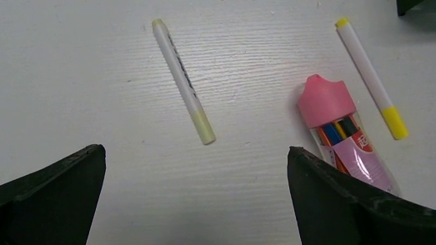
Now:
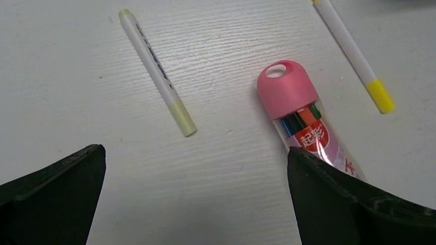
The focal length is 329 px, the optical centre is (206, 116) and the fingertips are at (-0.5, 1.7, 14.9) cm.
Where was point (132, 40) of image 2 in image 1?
[162, 48]
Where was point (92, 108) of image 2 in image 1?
[115, 110]
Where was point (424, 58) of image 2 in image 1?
out of view
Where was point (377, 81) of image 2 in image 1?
[392, 108]
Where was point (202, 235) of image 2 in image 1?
[209, 242]
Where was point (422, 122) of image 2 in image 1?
[433, 152]
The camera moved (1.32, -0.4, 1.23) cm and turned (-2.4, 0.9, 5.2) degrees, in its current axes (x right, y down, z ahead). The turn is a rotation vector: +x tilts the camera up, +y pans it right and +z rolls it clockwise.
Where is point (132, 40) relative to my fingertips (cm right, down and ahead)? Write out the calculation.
Match in image 1: (162, 48)
Lens distortion: small
Corrected for the turn = (162, 48) rotated by (2.4, -0.9, -5.2) degrees = (150, 38)
Disparity in x = 150 - 132 = 18 px
Pixels from centre = 150 - 206 = -56 px
Depth = (focal length * move right - pixels from centre * move ahead) / disparity = (329 * 1.32 - (-56) * 1.23) / 18 = (434.28 - (-68.88)) / 18 = 503.16 / 18 = 28.0 cm
Right of the camera = (x - centre x) * depth / focal length = (132 - 206) * 28.0 / 329 = -6.3 cm
Down from the camera = (y - centre y) * depth / focal length = (40 - 116) * 28.0 / 329 = -6.5 cm
From the fingertips = (right, down, depth) - fingertips = (-6.3, -6.5, 28.0) - (-0.5, 1.7, 14.9) = (-5.8, -8.2, 13.1) cm
Is that point where the fingertips would close? no
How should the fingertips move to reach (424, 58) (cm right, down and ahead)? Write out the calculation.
Match in image 1: out of view, so can't triangulate
Estimated depth ~ 29.3 cm
Right of the camera ~ 19.8 cm
Down from the camera ~ -5.2 cm
From the fingertips = (right, down, depth) - fingertips = (19.8, -5.2, 29.3) - (-0.5, 1.7, 14.9) = (20.3, -6.9, 14.4) cm
Is that point where the fingertips would close? no
